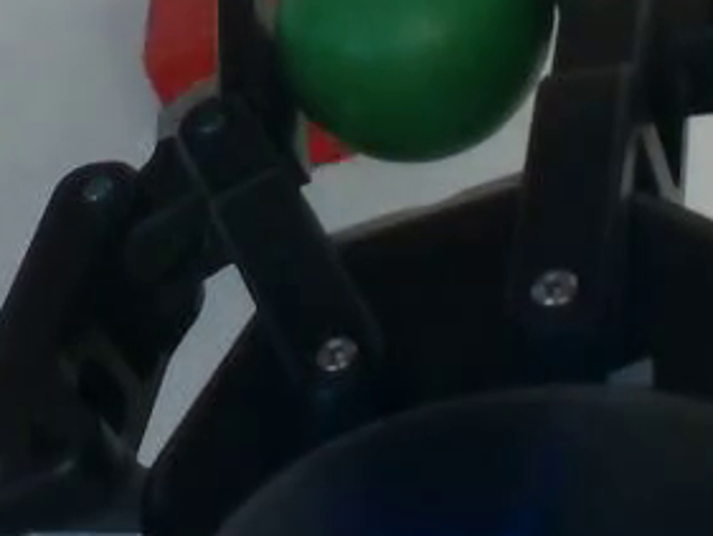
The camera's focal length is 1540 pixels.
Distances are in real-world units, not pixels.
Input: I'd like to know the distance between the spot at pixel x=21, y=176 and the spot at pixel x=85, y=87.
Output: ~0.041 m
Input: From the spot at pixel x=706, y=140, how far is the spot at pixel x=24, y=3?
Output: ~0.207 m
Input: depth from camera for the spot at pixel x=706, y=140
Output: ~0.474 m
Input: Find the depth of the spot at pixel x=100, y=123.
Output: ~0.459 m
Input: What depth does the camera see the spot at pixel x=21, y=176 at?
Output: ~0.472 m
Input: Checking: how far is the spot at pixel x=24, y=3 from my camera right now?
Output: ~0.429 m
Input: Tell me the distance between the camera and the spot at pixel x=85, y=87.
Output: ~0.450 m
